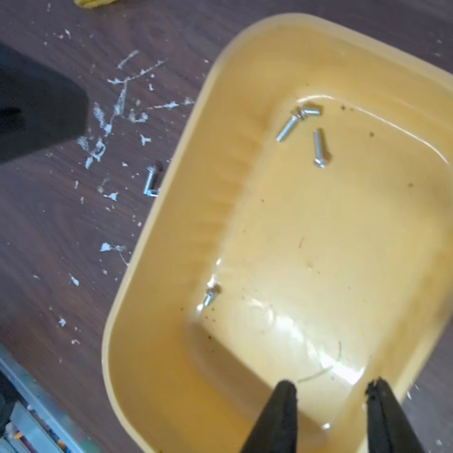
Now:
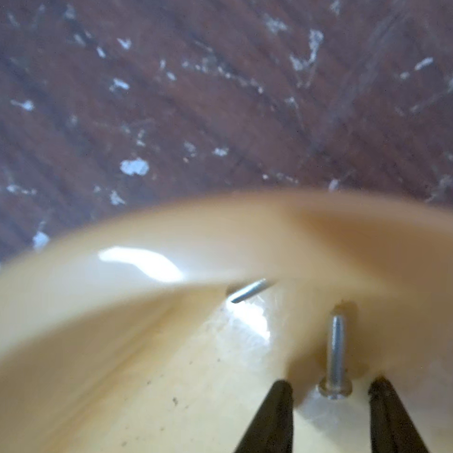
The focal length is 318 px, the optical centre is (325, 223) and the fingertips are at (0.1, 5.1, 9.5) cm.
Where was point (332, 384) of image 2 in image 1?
[318, 159]
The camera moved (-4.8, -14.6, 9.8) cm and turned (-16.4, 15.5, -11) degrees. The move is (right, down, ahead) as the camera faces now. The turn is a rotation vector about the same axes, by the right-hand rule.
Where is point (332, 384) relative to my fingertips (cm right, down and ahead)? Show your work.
Match in image 1: (318, 159)
Lens distortion: small
Corrected for the turn = (318, 159) rotated by (16.4, -15.5, 11) degrees = (248, 41)
Shift in y = 41 − 384 = -343 px
Pixels from centre = 41 − 223 = -182 px
Depth = (focal length × move down − pixels from centre × move ahead) ÷ shift = (318 × (-14.6) − (-182) × 9.8) ÷ (-343) = (-4642.8 − (-1783.6)) ÷ (-343) = -2859.2 ÷ (-343) = 8.3 cm
Right of the camera ≈ 0.2 cm
Down from the camera ≈ 3.9 cm
Offset = (right, down, depth) − fingertips = (0.2, 3.9, 8.3) − (0.1, 5.1, 9.5) = (0.1, -1.2, -1.2) cm
Between the fingers? maybe
